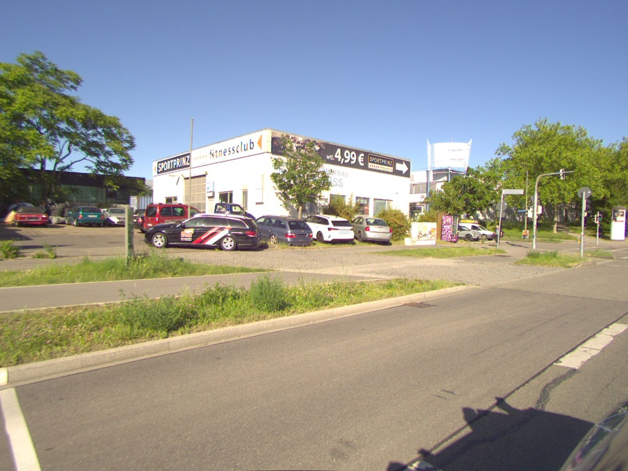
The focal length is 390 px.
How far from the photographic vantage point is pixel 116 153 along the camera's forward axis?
136 feet

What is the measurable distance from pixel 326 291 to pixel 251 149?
1734 centimetres

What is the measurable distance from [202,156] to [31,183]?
2360 centimetres

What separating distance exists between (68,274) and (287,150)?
16880 millimetres

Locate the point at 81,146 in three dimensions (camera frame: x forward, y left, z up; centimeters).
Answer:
(4013, 2475, 914)

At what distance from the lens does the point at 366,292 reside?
8355 millimetres

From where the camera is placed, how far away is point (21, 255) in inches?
429

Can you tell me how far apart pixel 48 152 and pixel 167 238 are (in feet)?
78.3

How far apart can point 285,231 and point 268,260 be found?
200 inches

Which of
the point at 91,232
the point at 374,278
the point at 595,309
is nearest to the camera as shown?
the point at 595,309

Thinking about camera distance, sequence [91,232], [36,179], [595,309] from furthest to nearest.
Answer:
[36,179] → [91,232] → [595,309]

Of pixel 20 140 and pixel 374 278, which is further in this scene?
pixel 20 140

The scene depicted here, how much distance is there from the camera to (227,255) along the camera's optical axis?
13.5 metres

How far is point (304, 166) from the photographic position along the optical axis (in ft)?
70.9

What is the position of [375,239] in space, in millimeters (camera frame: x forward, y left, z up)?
(23406, -3646, -209)

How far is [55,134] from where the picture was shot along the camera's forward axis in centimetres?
3776

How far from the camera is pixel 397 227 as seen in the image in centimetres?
2464

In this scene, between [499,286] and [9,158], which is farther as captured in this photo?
[9,158]

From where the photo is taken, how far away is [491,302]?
27.2 feet

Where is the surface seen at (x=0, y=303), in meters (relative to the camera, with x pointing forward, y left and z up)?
(5.90, 4.92, -1.04)

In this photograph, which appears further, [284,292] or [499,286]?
[499,286]

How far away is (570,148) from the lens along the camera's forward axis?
168ft

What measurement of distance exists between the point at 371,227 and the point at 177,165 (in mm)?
18572
